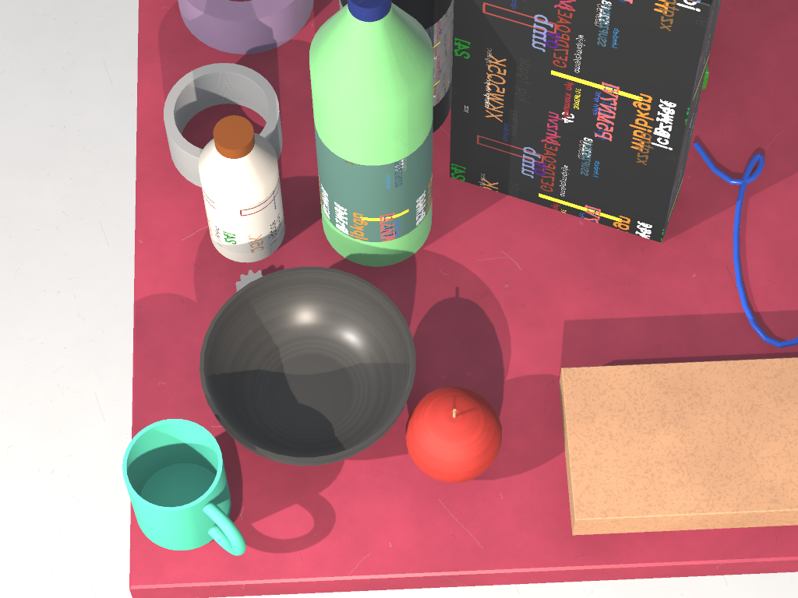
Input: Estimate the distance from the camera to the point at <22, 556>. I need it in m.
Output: 2.47 m
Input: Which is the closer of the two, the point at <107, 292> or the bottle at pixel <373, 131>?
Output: the bottle at pixel <373, 131>
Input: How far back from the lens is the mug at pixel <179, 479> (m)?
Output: 1.61 m
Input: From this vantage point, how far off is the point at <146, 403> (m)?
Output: 1.64 m
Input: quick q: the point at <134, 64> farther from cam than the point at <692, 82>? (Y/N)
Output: Y
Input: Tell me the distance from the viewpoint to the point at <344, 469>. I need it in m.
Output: 1.62 m
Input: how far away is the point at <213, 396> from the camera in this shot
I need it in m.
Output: 1.60 m
